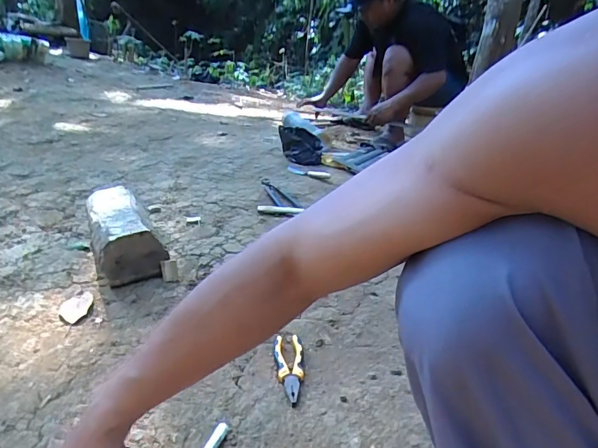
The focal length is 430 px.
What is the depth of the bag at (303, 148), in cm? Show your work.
Edge pixels: (281, 146), (322, 146)
Actual size parallel to the image plane ≈ 15.7 cm
Size in the image = 322 - 281 = 41 px
Distance from the camera = focal length × actual size / size in the image = 430 × 15.7 / 41 = 164.7 cm
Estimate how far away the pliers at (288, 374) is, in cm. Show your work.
Edge pixels: (292, 335), (295, 406)
Actual size parallel to the image plane ≈ 12.0 cm
Size in the image = √((295 - 292)² + (406 - 335)²) = 71 px
Distance from the camera = focal length × actual size / size in the image = 430 × 12.0 / 71 = 72.7 cm
